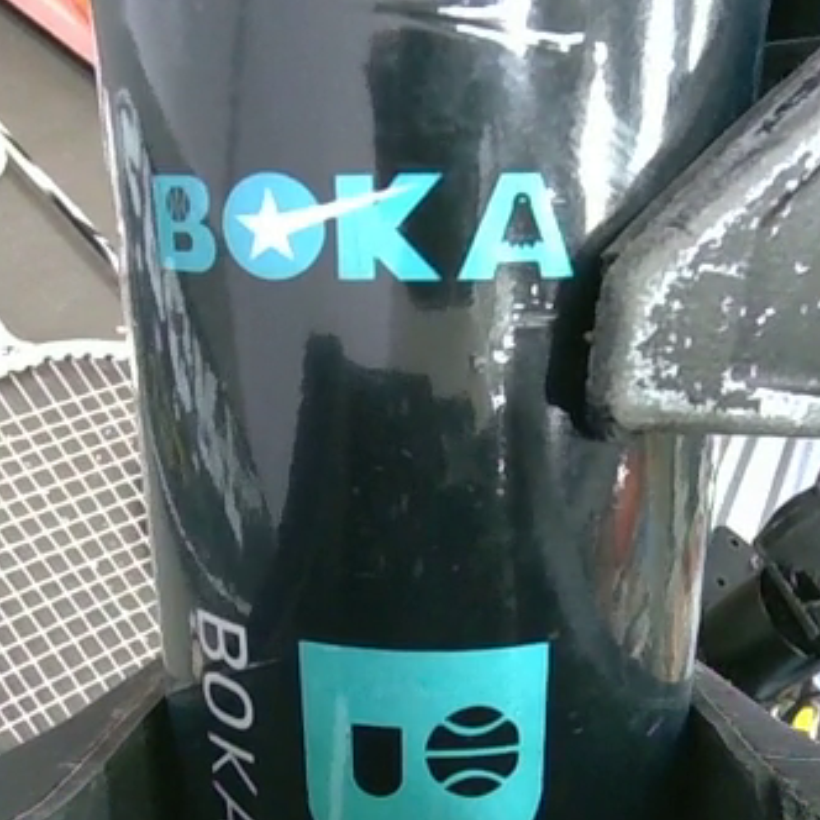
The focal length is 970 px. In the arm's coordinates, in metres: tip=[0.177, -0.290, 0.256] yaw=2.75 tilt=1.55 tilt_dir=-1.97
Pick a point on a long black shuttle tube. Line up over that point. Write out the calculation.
Long black shuttle tube: pixel (384, 154)
Going straight down, the gripper lands at: (426, 669)
Gap right in the image ≈ -0.042 m
Gap up in the image ≈ -0.006 m (measured parallel to the ground, though from here the point appears above the landing spot)
Image right, in the arm's axes = (cos(yaw), sin(yaw)) = (cos(2.75), sin(2.75)) = (-0.924, 0.382)
Image up, in the arm's axes = (-sin(yaw), cos(yaw)) = (-0.382, -0.924)
Move = gap right * image right + gap up * image up = -0.042 * (-0.924, 0.382) + (-0.006) * (-0.382, -0.924) = (0.041, -0.011) m
Goal = tip + move = (0.177, -0.290) + (0.041, -0.011) = (0.218, -0.301) m
Length of the move = sqrt(0.041^2 + (-0.011)^2) = 0.042 m
Lined up before the move (within 0.02 m)? 0.042 >= 0.02, so no
